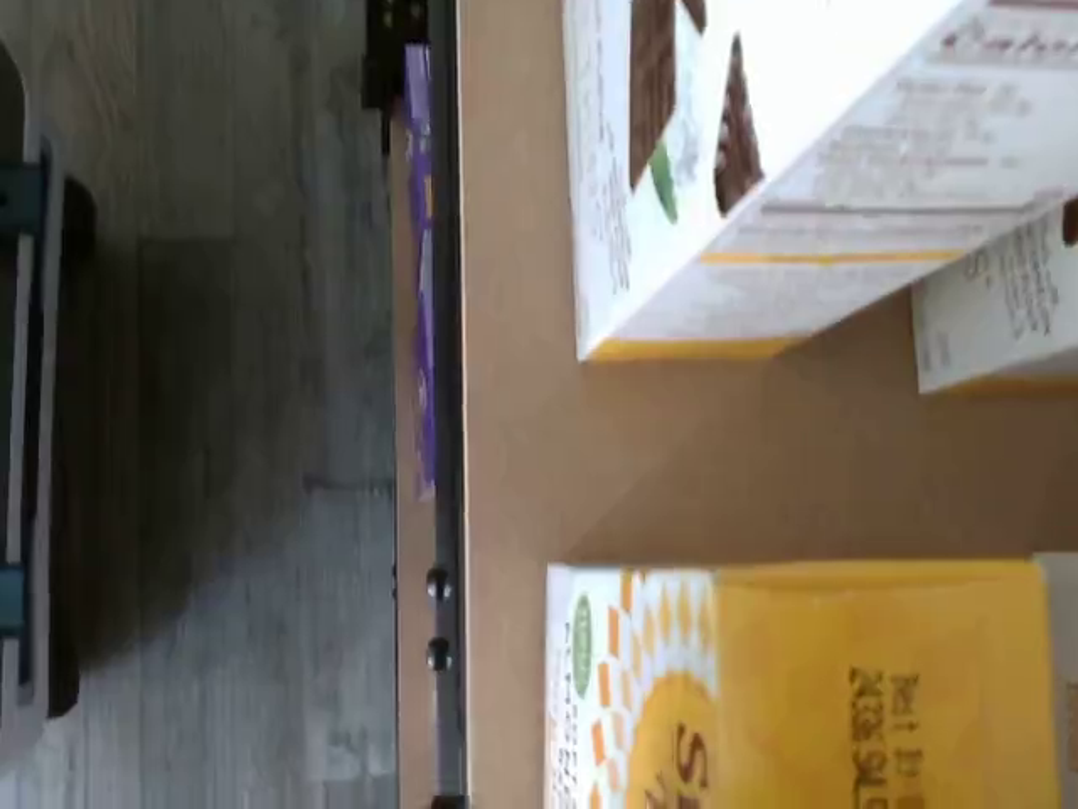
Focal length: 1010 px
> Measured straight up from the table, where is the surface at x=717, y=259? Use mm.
93 mm
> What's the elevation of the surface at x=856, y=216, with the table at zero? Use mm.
115 mm
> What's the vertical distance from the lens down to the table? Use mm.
253 mm
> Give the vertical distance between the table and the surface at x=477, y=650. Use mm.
0 mm
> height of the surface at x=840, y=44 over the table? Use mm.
153 mm
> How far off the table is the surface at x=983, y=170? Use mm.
133 mm
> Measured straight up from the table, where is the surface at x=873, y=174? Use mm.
131 mm
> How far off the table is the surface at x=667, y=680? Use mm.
114 mm
